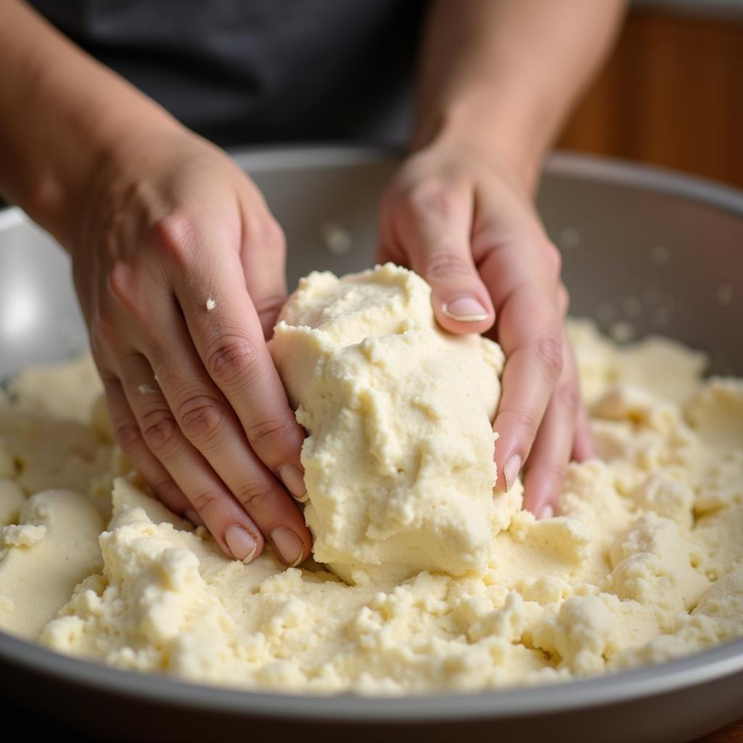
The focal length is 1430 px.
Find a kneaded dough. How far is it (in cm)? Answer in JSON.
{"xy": [391, 427], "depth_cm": 53.5}
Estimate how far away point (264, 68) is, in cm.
77.9
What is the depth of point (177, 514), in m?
0.587
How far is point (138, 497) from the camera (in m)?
0.584
